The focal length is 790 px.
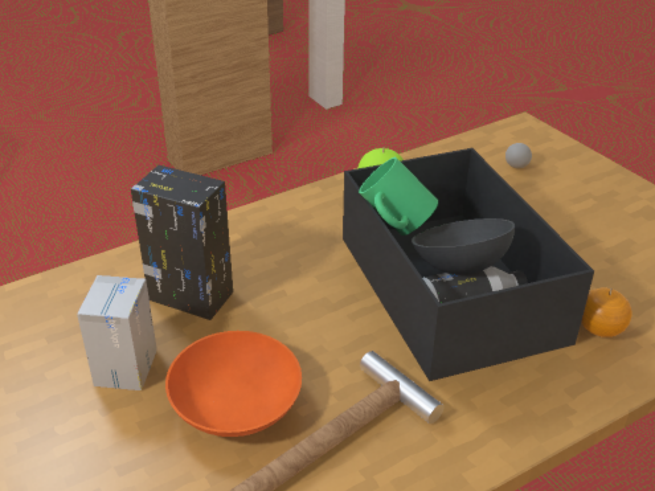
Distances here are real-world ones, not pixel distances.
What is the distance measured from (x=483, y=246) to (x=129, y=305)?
0.425 meters

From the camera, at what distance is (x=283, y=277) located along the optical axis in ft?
3.671

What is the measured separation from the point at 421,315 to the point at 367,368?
3.58 inches

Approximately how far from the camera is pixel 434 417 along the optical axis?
2.996ft

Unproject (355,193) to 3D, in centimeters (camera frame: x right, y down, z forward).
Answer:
(3.8, -7.1, 109.2)

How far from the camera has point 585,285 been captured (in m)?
0.959

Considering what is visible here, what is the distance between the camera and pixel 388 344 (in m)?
1.016

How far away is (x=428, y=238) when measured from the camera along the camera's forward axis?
1073 mm

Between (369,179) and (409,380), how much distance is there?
296 millimetres

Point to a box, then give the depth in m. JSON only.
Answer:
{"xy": [118, 332], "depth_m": 0.890}

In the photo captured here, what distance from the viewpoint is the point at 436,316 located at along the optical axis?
35.72 inches

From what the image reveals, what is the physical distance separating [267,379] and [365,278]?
0.235 meters

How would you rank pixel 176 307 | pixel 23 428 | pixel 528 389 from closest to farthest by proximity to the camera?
pixel 23 428, pixel 528 389, pixel 176 307

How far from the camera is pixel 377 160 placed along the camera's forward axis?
124.1 centimetres

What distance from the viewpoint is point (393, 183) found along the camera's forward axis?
40.72 inches

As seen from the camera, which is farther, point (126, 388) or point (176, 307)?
point (176, 307)

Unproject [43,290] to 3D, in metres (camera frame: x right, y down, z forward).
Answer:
(-0.397, 0.063, 1.089)

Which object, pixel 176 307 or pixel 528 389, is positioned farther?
pixel 176 307

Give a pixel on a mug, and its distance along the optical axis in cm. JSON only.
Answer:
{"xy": [398, 196], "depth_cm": 103.8}

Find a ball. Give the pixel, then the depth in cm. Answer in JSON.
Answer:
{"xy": [518, 155], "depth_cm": 132.5}
